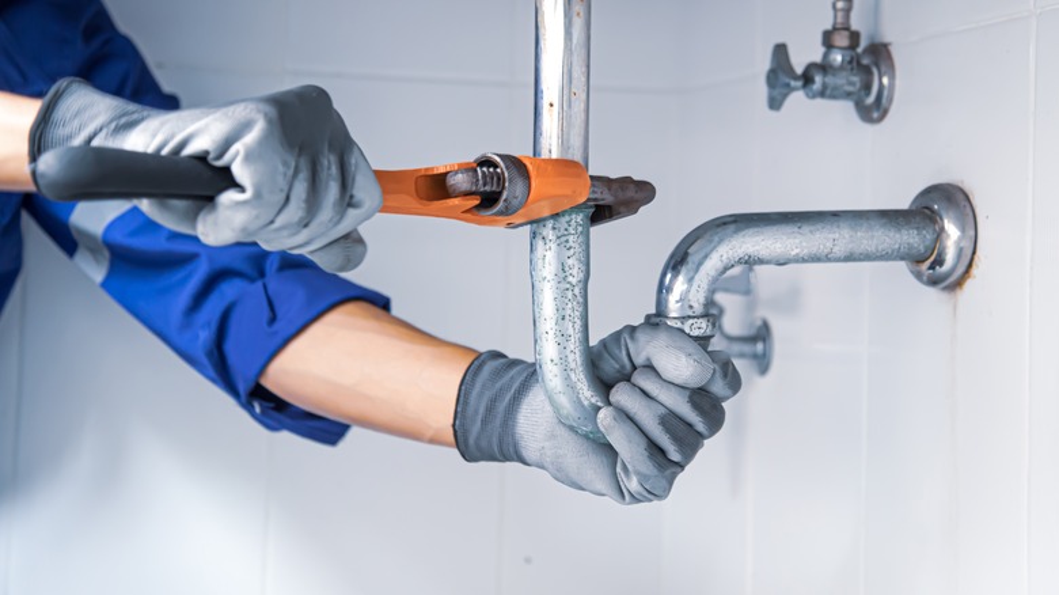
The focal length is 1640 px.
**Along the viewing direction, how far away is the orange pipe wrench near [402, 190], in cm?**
83.4 centimetres.

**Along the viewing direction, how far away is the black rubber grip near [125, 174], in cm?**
70.3 centimetres.

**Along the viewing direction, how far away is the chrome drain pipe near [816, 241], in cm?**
98.6 centimetres.

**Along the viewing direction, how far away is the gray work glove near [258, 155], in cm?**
77.0 centimetres.

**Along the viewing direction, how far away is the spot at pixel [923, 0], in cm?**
105.6 centimetres.

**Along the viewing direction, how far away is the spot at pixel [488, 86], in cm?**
145.2 centimetres.

